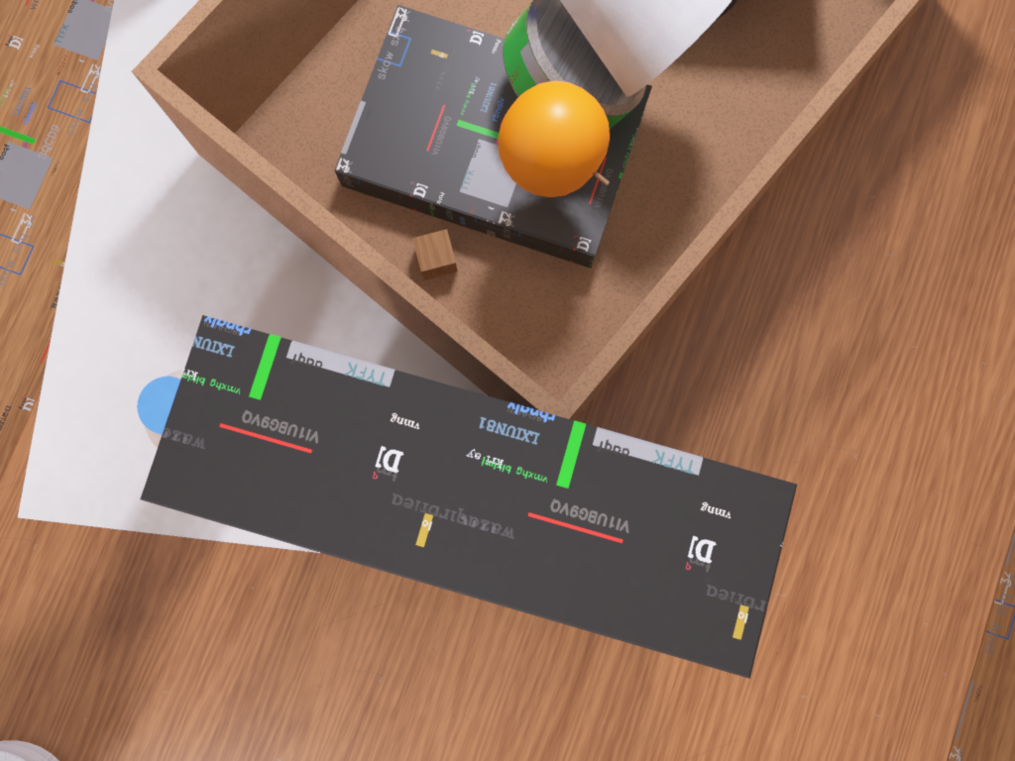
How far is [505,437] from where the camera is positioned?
325mm

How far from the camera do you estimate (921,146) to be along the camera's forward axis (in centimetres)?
66.3

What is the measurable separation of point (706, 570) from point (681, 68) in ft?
1.449

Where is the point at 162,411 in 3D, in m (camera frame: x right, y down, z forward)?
(-0.176, 0.016, 0.514)

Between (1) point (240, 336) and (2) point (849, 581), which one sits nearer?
(1) point (240, 336)

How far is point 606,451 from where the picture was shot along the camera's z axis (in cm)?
32.4

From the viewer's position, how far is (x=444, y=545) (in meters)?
0.320

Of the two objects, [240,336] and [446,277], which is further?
[446,277]

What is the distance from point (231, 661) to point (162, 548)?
0.268 ft

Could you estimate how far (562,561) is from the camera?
0.319m

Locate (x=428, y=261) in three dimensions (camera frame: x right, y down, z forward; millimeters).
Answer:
(-49, -74, 625)

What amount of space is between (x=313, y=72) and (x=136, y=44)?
122mm

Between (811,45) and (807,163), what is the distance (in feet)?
0.267

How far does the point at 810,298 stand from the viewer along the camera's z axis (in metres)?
0.647

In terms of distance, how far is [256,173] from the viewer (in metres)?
0.535

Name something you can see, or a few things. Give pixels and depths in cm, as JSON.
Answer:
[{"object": "box", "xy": [473, 494], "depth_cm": 32.2}]

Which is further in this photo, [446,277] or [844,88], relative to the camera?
[446,277]

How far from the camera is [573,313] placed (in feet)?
2.108
